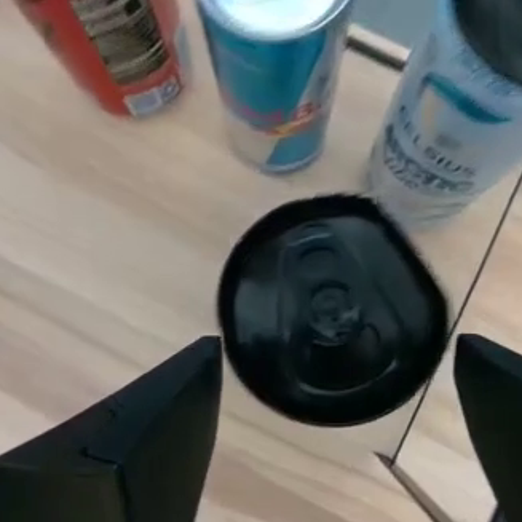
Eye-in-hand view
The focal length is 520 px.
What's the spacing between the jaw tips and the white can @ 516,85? The gap is 8.4 cm.
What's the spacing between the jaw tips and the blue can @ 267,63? The gap is 10.7 cm.
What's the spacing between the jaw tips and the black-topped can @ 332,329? The gap is 0.9 cm.
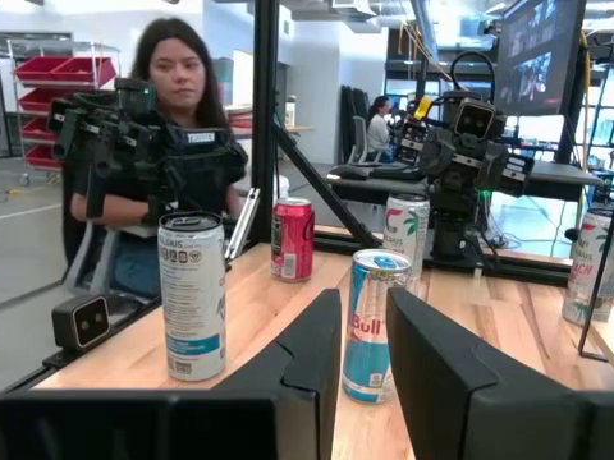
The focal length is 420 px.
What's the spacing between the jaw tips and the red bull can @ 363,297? The gap is 24.4 cm.
